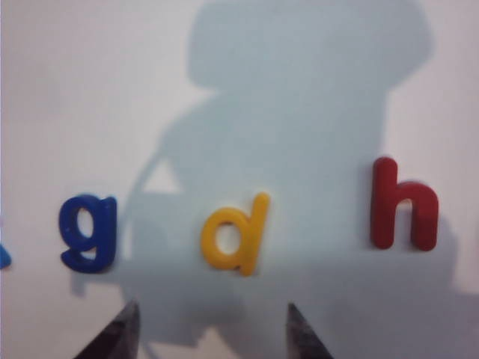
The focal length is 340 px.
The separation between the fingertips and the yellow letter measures four centimetres.
